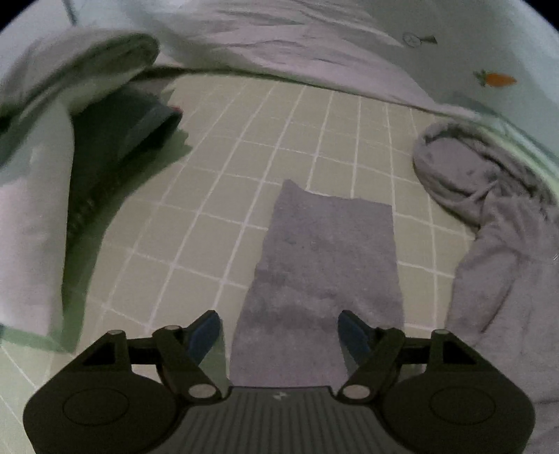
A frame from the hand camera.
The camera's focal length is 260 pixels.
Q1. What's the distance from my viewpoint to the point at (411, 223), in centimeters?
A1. Looks like 18.8 cm.

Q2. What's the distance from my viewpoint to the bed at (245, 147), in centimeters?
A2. Looks like 21.9 cm.

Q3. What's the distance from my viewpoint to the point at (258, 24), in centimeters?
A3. Looks like 23.9 cm.

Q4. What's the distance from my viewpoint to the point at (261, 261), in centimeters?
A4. Looks like 16.6 cm.

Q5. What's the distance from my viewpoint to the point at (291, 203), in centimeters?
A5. Looks like 19.0 cm.

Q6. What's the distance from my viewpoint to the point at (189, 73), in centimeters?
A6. Looks like 30.0 cm.

